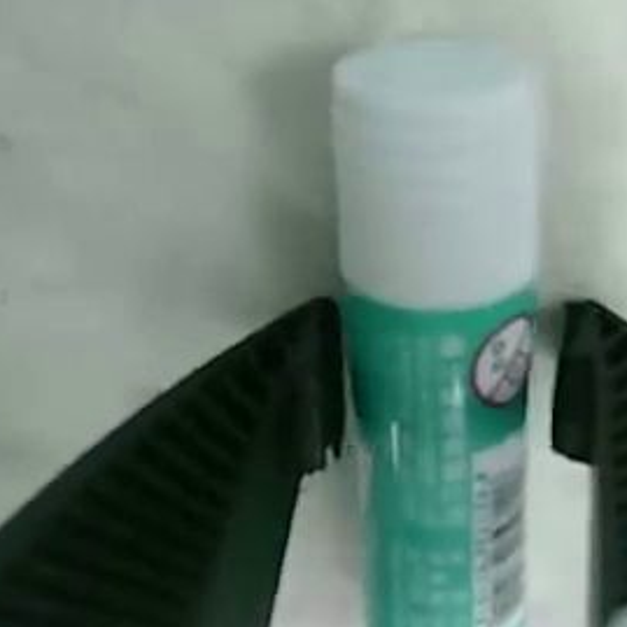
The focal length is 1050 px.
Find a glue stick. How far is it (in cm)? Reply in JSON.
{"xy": [434, 115], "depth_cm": 11.1}
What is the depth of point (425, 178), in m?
0.114
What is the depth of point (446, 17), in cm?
12.5
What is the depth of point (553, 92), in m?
0.128
